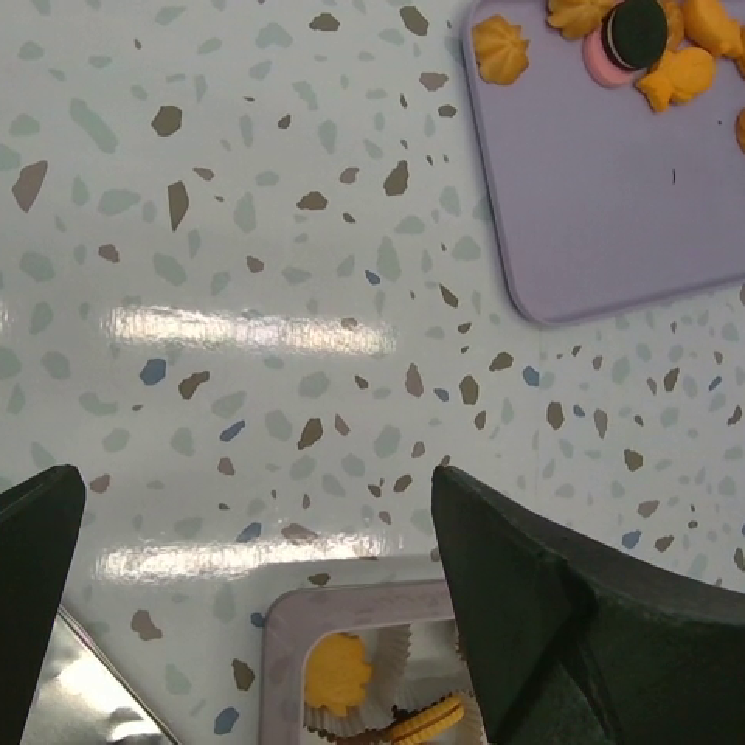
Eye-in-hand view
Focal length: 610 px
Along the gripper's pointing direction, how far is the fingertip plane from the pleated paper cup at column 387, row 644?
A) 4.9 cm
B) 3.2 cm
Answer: B
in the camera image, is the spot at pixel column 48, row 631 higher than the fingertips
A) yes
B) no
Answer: B
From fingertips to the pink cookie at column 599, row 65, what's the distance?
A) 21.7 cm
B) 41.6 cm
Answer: B
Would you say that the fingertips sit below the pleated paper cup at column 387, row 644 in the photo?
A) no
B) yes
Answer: A
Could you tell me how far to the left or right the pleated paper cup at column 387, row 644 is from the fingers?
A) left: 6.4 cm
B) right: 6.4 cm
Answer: B
